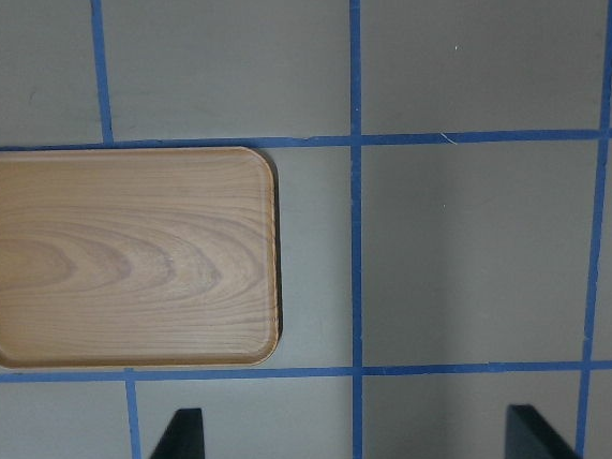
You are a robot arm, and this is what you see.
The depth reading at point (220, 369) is 52.5 cm.
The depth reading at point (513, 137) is 48.3 cm.
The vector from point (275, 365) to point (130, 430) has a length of 17.7 cm.
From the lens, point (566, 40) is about 46.8 cm away.
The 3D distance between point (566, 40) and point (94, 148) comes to 46.6 cm.
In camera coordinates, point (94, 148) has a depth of 49.3 cm.
